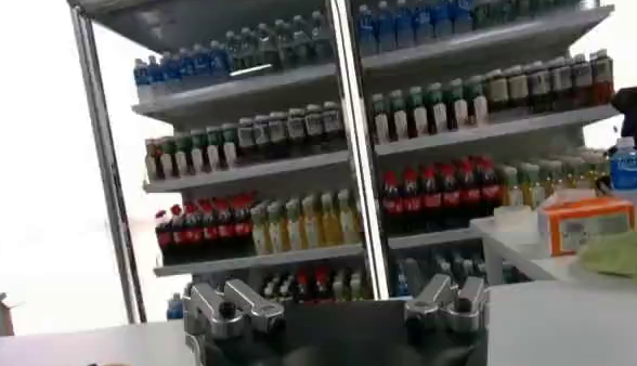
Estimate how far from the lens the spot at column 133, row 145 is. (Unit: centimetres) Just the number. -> 221.0
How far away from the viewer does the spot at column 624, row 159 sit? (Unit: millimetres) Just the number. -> 780
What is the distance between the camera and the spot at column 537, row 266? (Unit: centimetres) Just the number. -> 66.9
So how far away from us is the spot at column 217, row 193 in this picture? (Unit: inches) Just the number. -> 70.6
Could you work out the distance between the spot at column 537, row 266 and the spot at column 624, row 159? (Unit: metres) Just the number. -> 0.355
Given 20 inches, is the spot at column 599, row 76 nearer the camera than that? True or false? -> false
